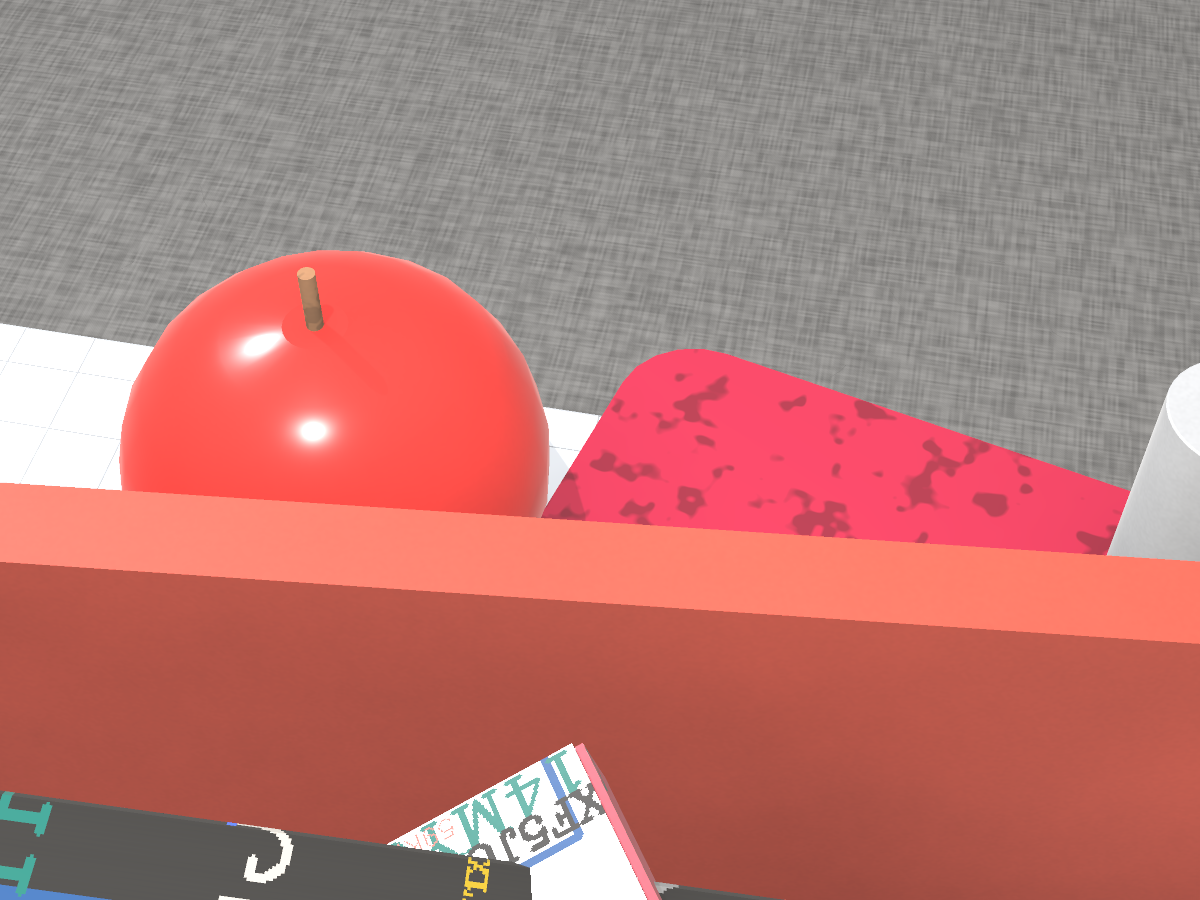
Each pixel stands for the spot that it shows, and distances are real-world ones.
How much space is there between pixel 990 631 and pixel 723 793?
1.98 inches

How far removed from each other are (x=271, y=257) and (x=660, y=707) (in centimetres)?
142.0

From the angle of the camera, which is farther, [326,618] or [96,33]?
[96,33]

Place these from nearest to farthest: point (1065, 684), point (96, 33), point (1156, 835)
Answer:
1. point (1065, 684)
2. point (1156, 835)
3. point (96, 33)

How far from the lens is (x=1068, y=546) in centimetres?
30.2

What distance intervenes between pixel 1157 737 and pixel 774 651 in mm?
49

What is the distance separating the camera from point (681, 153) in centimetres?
168.4

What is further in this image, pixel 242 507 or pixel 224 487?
pixel 224 487

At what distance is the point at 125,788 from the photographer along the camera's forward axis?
24.8 centimetres

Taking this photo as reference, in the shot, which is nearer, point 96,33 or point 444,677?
point 444,677

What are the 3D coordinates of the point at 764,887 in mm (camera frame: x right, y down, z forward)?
(24, 63, 256)

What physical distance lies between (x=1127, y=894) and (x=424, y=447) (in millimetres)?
116

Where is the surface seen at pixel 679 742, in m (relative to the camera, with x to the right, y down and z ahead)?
(0.010, 0.037, 0.227)

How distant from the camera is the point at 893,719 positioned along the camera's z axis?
218 mm

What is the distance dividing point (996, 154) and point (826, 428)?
143.2 centimetres

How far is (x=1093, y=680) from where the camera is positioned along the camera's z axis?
208 mm

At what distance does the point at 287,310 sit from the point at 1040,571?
0.366 ft

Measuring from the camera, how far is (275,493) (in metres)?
0.244

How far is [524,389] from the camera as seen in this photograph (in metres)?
0.265

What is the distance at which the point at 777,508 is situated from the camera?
0.307 meters

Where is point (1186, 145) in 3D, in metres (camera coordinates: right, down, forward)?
(0.556, -0.289, 1.693)

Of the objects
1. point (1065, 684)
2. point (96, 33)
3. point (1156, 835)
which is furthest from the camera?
point (96, 33)

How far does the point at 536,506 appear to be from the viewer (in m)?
0.268
